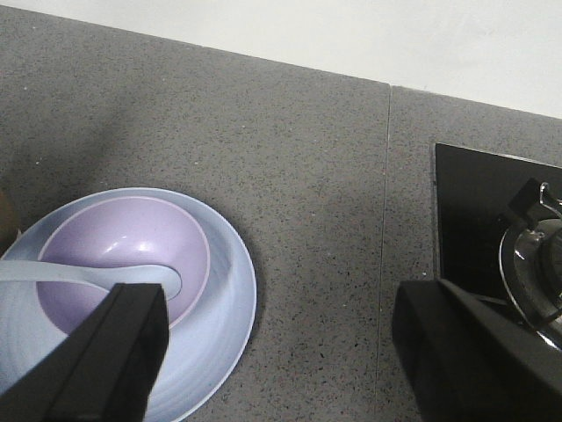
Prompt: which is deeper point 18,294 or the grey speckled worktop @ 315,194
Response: Comparing the grey speckled worktop @ 315,194 and point 18,294, the more distant object is the grey speckled worktop @ 315,194.

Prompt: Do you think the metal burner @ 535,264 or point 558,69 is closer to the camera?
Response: Between point 558,69 and the metal burner @ 535,264, the nearer to the camera turns out to be the metal burner @ 535,264.

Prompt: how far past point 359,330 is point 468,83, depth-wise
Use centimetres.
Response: The camera's distance to point 468,83 is greater than its distance to point 359,330 by 20 cm.

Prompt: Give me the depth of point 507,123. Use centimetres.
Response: Point 507,123 lies at roughly 60 cm from the camera.

